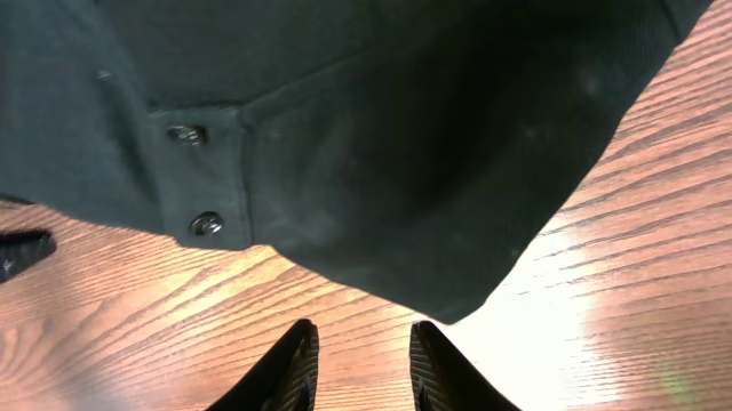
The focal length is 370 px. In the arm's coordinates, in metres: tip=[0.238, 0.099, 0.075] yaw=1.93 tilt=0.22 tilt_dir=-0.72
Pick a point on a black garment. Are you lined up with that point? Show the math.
Black garment: pixel (378, 130)
Spot straight below the gripper: (391, 222)
Gap right in the image ≈ -0.007 m
Gap up in the image ≈ 0.033 m
Image right, in the arm's axes = (cos(yaw), sin(yaw)) = (cos(1.93), sin(1.93)) = (-0.352, 0.936)
Image up, in the arm's axes = (-sin(yaw), cos(yaw)) = (-0.936, -0.352)
Move = gap right × image right + gap up × image up = -0.007 × (-0.352, 0.936) + 0.033 × (-0.936, -0.352) = (-0.028, -0.018) m
Target = tip + move = (0.238, 0.099) + (-0.028, -0.018) = (0.210, 0.081) m
Distance to move = √((-0.028)² + (-0.018)²) = 0.033 m
Lined up (within 0.02 m)? 0.033 ≥ 0.02, so no
